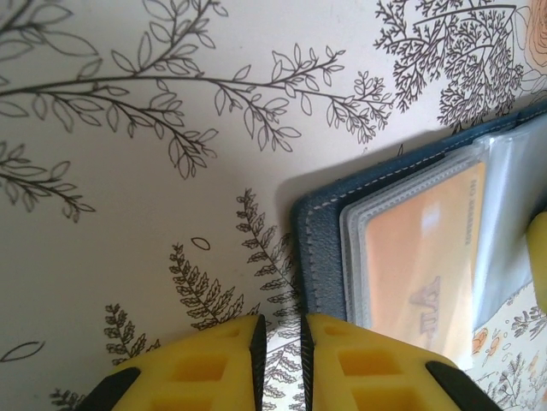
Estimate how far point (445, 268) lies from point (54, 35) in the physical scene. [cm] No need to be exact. 13 cm
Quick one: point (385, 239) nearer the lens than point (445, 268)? Yes
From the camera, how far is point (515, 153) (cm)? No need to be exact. 13 cm
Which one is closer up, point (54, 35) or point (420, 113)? Point (54, 35)
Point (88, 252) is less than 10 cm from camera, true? Yes
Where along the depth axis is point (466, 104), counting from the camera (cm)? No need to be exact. 11 cm
